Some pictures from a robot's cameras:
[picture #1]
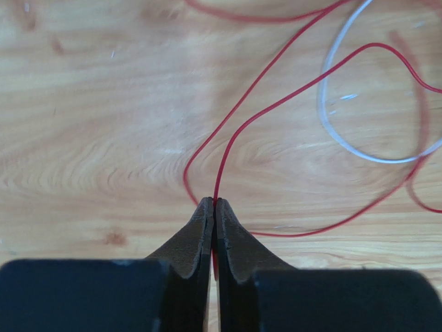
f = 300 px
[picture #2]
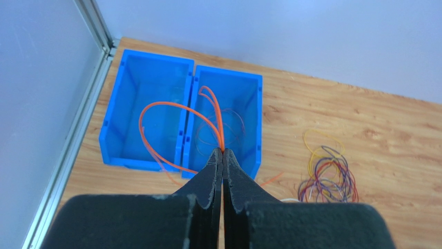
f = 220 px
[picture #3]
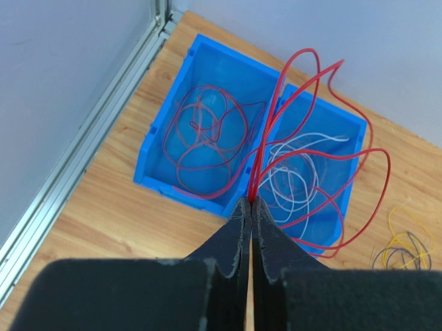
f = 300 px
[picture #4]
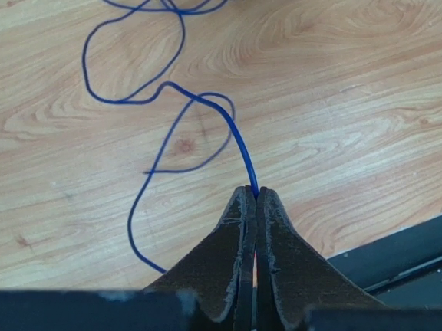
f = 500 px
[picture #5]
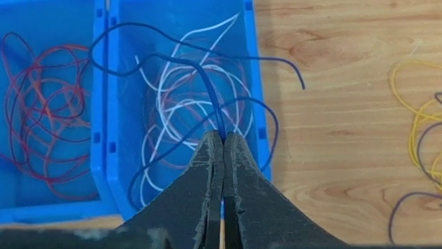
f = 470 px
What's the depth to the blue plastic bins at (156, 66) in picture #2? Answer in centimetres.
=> I'd say 51 centimetres.
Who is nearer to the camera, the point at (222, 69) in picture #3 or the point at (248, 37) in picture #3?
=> The point at (222, 69) in picture #3 is nearer.
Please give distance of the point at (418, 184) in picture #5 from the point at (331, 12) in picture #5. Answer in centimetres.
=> Somewhere around 23 centimetres.
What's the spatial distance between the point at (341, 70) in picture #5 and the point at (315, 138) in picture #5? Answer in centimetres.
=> 9 centimetres or so.
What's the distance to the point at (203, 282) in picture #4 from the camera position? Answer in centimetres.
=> Close to 8 centimetres.
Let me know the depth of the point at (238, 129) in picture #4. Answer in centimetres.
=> About 37 centimetres.
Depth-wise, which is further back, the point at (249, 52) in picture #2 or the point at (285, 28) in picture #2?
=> The point at (249, 52) in picture #2 is deeper.
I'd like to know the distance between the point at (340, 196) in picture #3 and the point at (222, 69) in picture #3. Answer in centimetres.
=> ~28 centimetres
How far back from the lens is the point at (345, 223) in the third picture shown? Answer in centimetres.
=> About 55 centimetres.
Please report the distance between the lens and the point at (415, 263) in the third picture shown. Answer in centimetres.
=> The depth is 55 centimetres.
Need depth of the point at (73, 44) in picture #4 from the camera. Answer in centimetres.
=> 36 centimetres, roughly.
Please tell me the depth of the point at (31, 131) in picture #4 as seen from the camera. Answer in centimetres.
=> Its depth is about 36 centimetres.
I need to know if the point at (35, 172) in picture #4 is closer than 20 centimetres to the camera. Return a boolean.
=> false
